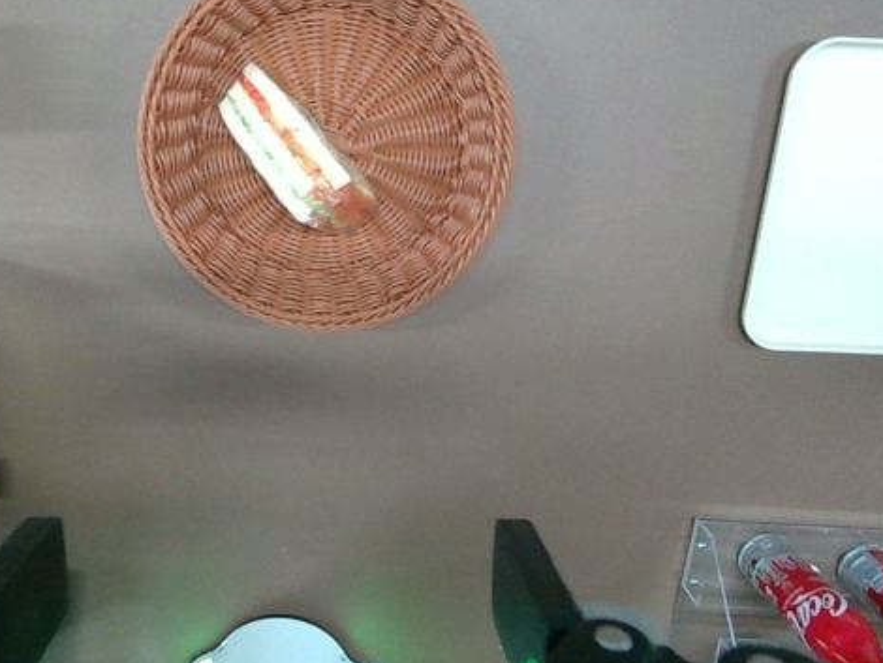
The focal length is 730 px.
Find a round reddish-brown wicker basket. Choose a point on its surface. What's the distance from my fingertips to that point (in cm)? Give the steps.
Where the fingertips would meet: pixel (285, 530), depth ≈ 16.3 cm
Round reddish-brown wicker basket: pixel (201, 241), depth ≈ 60.6 cm
Forward = object depth − fingertip depth = 60.6 − 16.3 = 44.3 cm
Right of the fingertips ≈ -10.2 cm
Down from the fingertips ≈ -9.9 cm
Total distance = √(forward² + right² + down²) = √(44.3² + (-10.2)² + (-9.9)²) = 46.5 cm
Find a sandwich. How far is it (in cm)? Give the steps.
Location: (294, 153)
Edge pixels: (263, 178), (319, 130)
Span in pixels = √((319 − 263)² + (178 − 130)²) = 74 px
Real span ≈ 5.3 cm
Distance from the camera = focal length × real span / span in pixels = 730 × 5.3 / 74 = 52.3 cm
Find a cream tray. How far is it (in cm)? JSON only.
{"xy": [861, 194], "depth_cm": 61.8}
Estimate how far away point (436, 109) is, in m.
0.594
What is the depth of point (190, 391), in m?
0.684
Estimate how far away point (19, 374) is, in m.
0.683
